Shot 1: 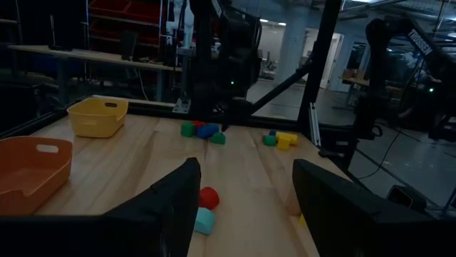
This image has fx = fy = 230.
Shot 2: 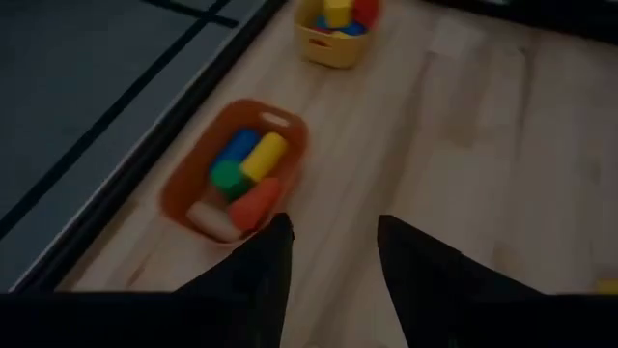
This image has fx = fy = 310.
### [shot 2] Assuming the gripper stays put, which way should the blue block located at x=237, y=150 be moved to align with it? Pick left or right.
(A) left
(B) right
B

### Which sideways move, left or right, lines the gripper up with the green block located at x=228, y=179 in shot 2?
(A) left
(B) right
A

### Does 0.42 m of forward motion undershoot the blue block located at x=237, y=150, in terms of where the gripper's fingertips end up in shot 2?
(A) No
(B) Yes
A

